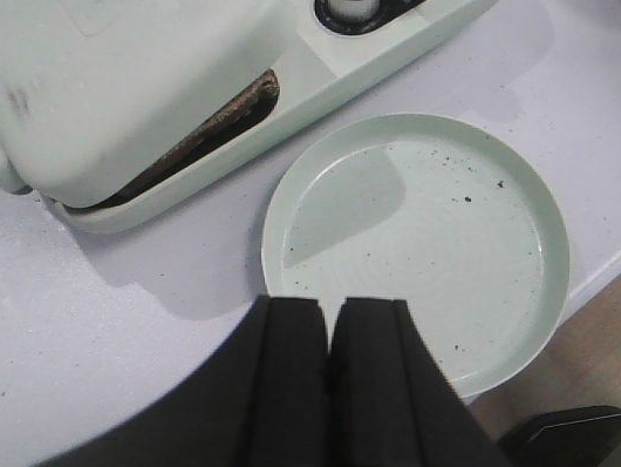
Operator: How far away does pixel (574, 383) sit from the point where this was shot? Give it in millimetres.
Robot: About 1017 millimetres
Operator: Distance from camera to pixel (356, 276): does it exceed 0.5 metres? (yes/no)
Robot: No
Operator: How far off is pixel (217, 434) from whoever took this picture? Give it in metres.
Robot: About 0.072 metres
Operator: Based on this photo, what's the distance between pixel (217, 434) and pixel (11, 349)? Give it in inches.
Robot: About 13.3 inches
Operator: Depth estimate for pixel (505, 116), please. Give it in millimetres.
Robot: About 400 millimetres
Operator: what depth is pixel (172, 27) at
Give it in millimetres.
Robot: About 285 millimetres
